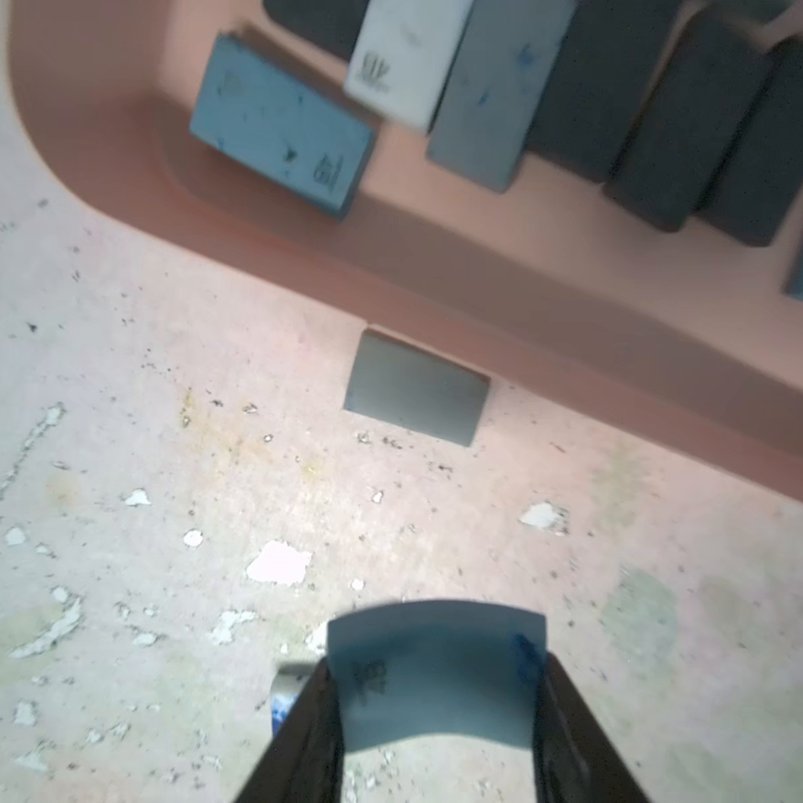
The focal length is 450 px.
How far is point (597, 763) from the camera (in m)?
0.065
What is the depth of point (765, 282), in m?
0.151
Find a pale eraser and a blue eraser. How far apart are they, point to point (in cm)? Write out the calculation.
Pale eraser: pixel (409, 37), depth ≈ 12.0 cm
Blue eraser: pixel (262, 118), depth ≈ 12.4 cm
Difference across the image ≈ 4.4 cm
Depth difference = 12.4 - 12.0 = 0.4 cm
Distance = √(difference across the image² + depth difference²) = √(4.4² + 0.4²) = 4.4 cm
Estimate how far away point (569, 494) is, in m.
0.169
